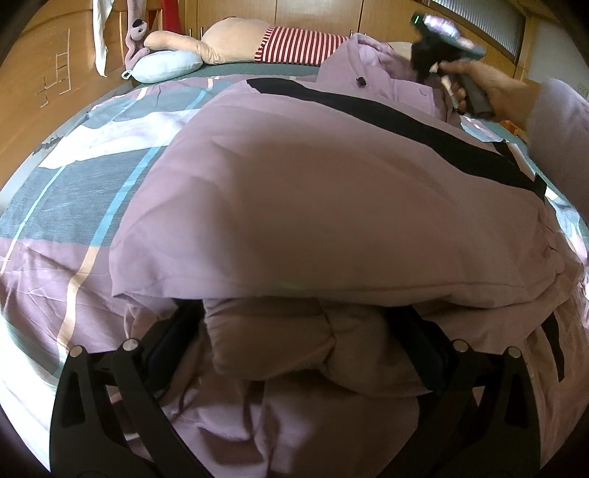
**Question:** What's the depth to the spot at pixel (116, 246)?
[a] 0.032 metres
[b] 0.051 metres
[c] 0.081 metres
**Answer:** [c] 0.081 metres

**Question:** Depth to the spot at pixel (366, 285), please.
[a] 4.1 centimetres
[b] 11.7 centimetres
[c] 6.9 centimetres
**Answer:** [c] 6.9 centimetres

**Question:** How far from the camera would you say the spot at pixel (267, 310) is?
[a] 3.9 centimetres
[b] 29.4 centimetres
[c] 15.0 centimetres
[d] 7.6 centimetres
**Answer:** [d] 7.6 centimetres

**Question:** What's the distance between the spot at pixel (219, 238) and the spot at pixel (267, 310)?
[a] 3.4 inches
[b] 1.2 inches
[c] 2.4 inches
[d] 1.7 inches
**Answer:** [b] 1.2 inches

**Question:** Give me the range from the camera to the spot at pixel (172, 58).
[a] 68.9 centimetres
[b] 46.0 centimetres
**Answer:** [b] 46.0 centimetres

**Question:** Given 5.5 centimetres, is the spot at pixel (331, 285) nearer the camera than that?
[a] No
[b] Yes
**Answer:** [a] No

